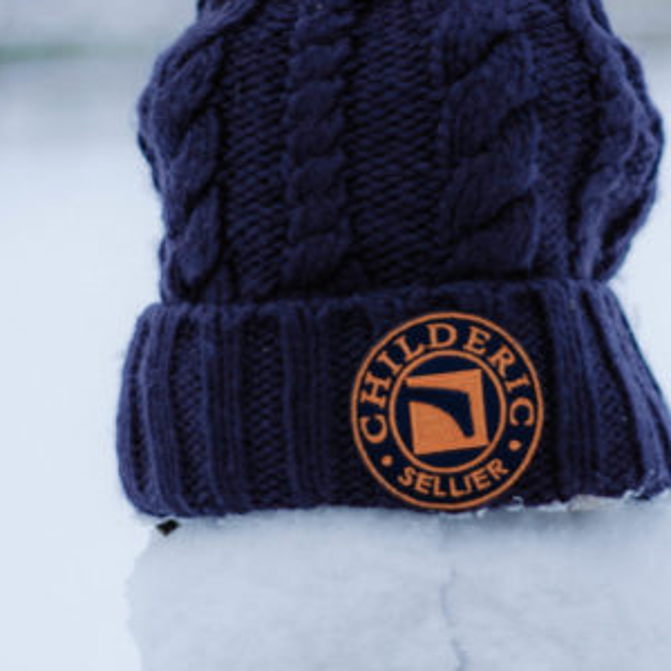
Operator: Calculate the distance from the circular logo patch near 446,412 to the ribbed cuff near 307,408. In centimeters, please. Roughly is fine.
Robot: 5
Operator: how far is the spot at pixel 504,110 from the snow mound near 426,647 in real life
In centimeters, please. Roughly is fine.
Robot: 20
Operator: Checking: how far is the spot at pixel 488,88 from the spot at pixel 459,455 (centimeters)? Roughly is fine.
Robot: 14
